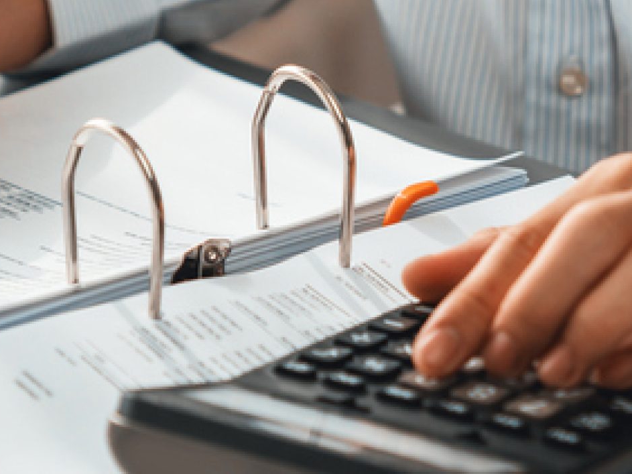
The overall length of the binder ring @ (150, 192) works out to 2 inches.
Measured from the camera, the binder ring @ (150, 192) is 20 inches away.
